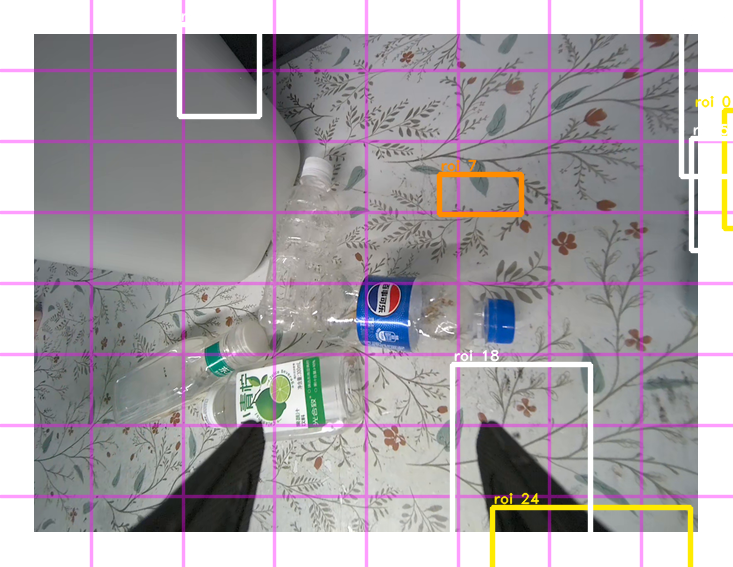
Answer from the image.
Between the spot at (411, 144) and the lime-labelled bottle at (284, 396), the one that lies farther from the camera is the spot at (411, 144).
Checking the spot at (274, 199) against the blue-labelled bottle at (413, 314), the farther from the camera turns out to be the spot at (274, 199).
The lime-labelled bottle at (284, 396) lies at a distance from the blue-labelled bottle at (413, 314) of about 5.4in.
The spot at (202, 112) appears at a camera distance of 8.4in.
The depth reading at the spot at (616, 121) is 8.7in.
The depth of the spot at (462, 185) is 10.3in.
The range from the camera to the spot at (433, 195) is 10.7in.
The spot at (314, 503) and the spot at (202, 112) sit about 12.8in from each other.
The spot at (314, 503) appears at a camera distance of 10.3in.
